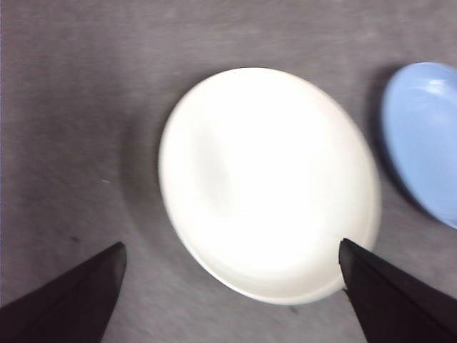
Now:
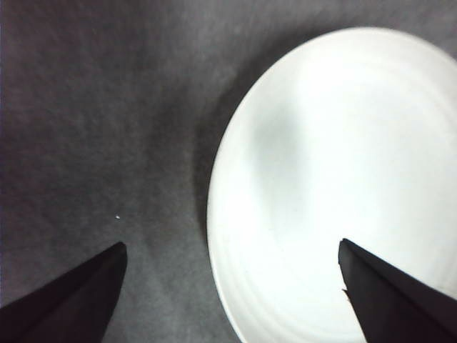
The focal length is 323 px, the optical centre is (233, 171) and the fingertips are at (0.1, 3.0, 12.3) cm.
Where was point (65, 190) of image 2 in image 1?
[71, 163]
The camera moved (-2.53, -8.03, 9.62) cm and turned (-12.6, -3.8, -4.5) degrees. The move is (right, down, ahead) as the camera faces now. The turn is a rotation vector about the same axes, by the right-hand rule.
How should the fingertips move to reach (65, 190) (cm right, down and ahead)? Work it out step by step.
Match in image 1: (71, 163)
Lens distortion: small
With the camera's turn undone = (71, 163) rotated by (12.6, 3.8, 4.5) degrees = (96, 80)
Disparity in y = 80 - 190 = -110 px
Pixels from centre = 80 - 171 = -91 px
Depth = (focal length × move down - pixels from centre × move ahead) / disparity = (323 × (-8.03) - (-91) × 9.62) / (-110) = (-2593.69 - (-875.42)) / (-110) = -1718.27 / (-110) = 15.6 cm
Right of the camera = (x - centre x) × depth / focal length = (65 - 233) × 15.6 / 323 = -8.1 cm
Down from the camera = (y - centre y) × depth / focal length = (190 - 171) × 15.6 / 323 = 0.9 cm
Offset = (right, down, depth) - fingertips = (-8.1, 0.9, 15.6) - (0.1, 3.0, 12.3) = (-8.2, -2.1, 3.3) cm
If I closed now, would that point be between the fingertips? no
